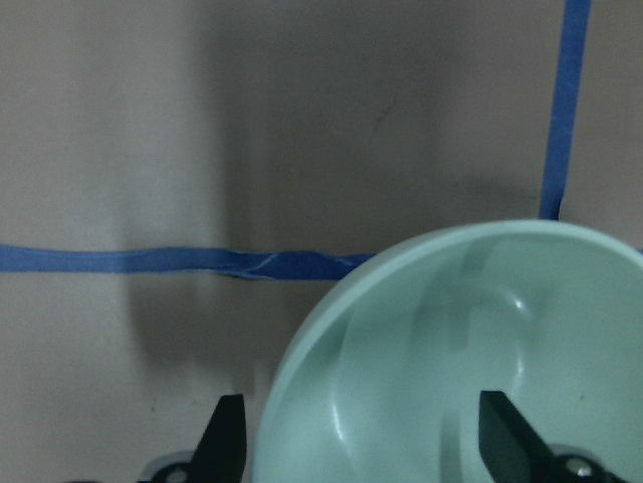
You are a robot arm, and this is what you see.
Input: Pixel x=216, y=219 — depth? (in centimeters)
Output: 15.8
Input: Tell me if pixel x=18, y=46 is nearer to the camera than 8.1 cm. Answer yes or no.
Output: no
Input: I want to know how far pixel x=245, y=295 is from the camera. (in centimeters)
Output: 16.5
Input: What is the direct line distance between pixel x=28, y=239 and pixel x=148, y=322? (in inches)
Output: 1.8
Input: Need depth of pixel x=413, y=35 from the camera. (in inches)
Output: 6.2
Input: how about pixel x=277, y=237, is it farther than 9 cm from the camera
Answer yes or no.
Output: yes
